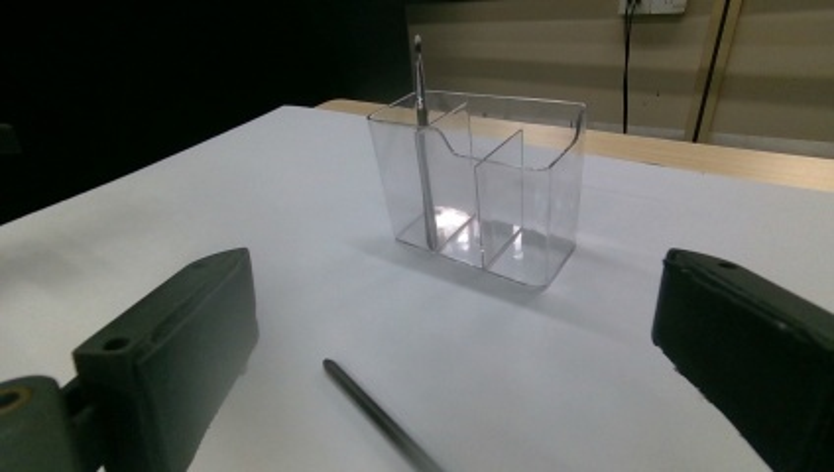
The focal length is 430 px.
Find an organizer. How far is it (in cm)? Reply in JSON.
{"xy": [482, 170], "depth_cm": 24.2}
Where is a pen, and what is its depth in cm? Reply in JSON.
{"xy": [410, 447], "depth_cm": 19.5}
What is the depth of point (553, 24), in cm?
135.7
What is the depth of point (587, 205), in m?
0.334
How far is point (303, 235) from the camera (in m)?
0.364
